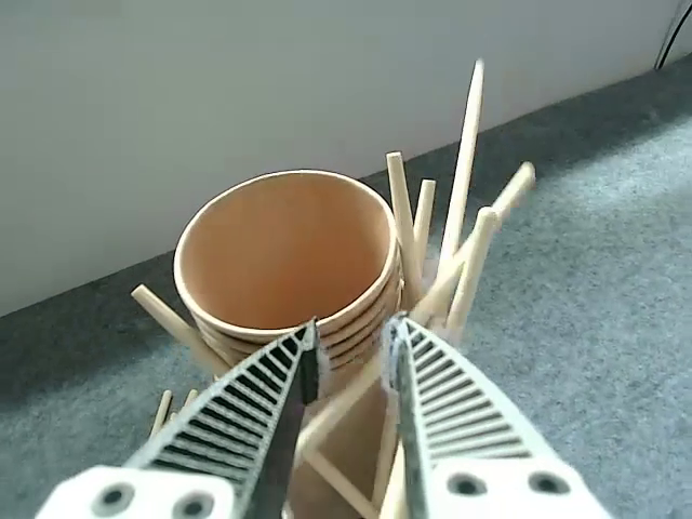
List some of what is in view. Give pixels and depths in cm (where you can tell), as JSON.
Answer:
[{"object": "pale wall", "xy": [216, 87], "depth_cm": 37.9}, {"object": "slanted chopstick", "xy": [348, 399]}]

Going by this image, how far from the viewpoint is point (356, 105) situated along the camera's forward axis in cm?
44.5

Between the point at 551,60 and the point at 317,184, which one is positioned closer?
the point at 317,184

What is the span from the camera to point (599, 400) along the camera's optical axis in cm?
30.6

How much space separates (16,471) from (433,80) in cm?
45.3

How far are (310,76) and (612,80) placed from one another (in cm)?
38.4

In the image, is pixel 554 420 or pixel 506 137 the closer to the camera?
pixel 554 420

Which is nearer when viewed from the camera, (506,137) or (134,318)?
(134,318)

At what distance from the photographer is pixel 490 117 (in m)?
0.527

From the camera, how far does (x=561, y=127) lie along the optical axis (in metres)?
0.524

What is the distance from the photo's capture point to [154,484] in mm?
74

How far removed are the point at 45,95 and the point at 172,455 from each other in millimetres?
335

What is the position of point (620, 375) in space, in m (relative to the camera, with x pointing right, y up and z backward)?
(0.176, -0.075, -0.316)

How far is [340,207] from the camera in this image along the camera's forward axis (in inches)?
7.51

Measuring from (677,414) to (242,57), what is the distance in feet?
1.251

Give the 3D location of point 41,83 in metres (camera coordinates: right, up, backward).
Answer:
(-0.203, 0.117, -0.326)

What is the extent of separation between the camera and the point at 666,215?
41.4cm

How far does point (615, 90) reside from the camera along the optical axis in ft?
1.849
